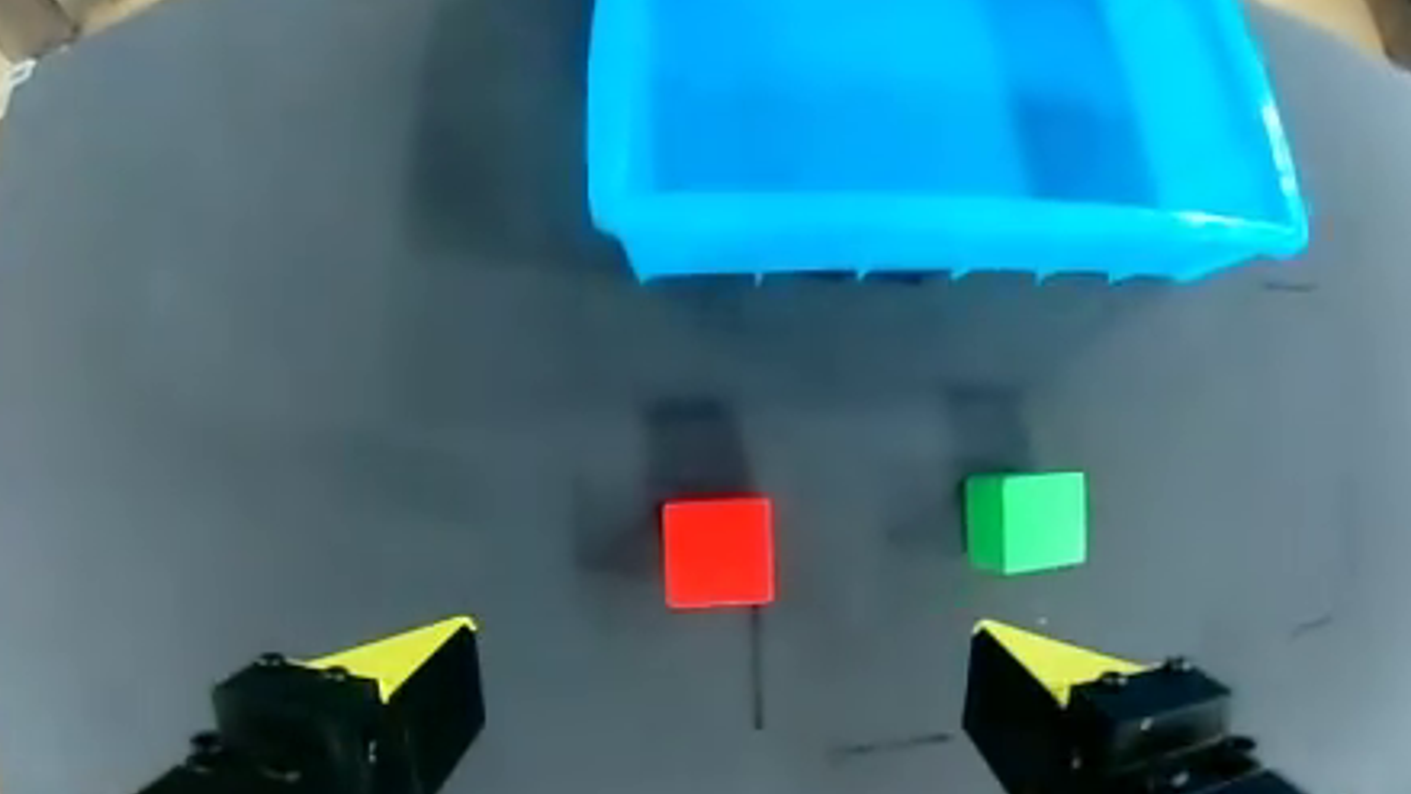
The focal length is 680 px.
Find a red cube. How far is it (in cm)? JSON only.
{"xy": [721, 551], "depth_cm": 18.1}
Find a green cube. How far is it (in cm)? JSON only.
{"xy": [1020, 519], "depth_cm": 18.5}
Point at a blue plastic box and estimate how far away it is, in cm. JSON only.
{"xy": [924, 49], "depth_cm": 23.1}
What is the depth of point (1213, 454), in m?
0.220
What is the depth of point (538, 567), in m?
0.205
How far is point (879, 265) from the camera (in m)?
0.210
